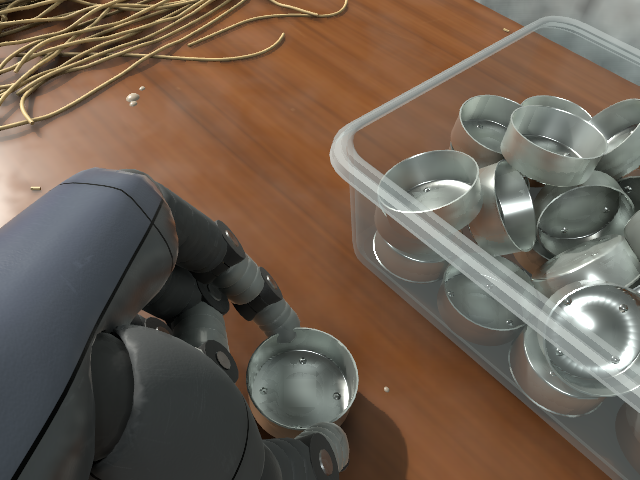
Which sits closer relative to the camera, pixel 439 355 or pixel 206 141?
pixel 439 355

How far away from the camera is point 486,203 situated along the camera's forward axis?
0.213 meters

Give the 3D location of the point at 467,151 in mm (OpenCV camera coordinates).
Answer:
(64, -38, 241)

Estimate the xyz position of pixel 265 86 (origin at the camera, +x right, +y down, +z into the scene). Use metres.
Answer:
(-0.032, -0.090, 0.326)

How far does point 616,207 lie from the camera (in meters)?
0.240

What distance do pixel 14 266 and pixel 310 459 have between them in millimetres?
91

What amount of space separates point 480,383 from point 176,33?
279 millimetres

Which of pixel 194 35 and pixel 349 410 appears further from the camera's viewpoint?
pixel 194 35

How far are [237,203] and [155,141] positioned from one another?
2.42 inches

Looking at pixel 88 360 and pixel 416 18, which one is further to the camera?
pixel 416 18

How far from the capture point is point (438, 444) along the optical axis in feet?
0.651

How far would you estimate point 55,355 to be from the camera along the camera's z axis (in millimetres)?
82

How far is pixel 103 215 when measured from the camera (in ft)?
0.367

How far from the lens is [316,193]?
0.897 ft

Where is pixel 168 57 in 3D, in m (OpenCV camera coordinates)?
(-0.091, -0.110, 0.334)

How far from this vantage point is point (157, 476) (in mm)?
96

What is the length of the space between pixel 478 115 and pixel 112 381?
0.220m

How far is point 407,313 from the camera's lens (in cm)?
23.3

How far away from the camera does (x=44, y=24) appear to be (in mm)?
348

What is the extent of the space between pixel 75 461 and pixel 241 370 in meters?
0.133

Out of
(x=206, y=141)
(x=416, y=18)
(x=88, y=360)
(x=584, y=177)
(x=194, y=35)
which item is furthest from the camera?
(x=416, y=18)

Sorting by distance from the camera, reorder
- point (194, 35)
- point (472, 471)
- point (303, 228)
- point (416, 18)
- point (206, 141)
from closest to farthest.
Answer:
point (472, 471) → point (303, 228) → point (206, 141) → point (194, 35) → point (416, 18)

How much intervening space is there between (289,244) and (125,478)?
0.163 metres
